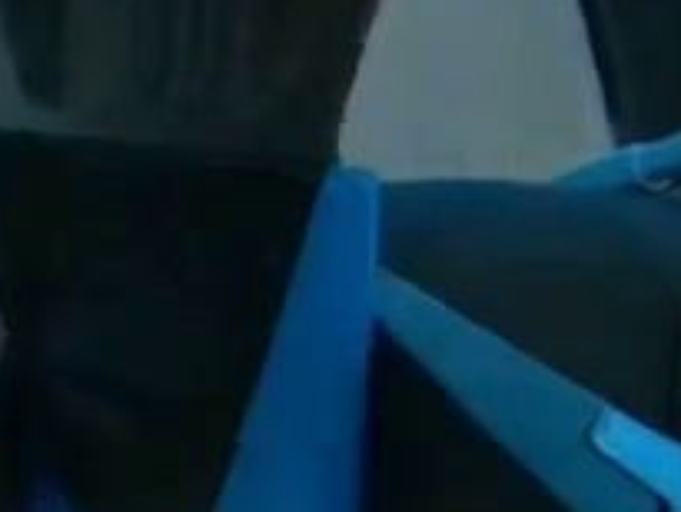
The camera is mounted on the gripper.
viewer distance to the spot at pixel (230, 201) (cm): 7.0
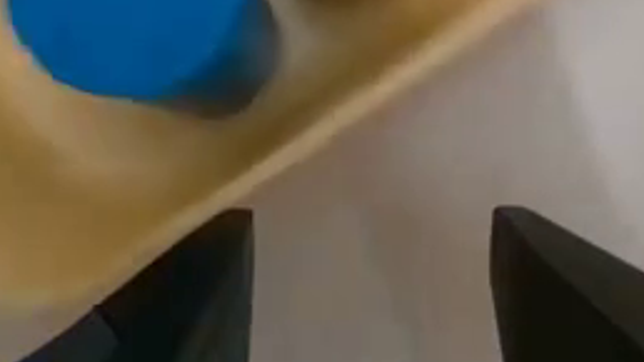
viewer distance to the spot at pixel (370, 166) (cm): 15.9
